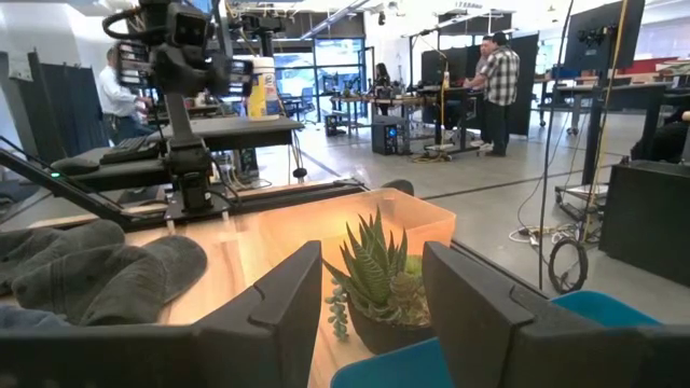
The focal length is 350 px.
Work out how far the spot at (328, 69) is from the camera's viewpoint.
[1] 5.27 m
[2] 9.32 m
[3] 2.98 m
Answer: 1
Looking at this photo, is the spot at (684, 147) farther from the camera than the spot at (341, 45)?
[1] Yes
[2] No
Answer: 2
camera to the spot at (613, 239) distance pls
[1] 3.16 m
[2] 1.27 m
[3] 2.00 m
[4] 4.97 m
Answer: 3
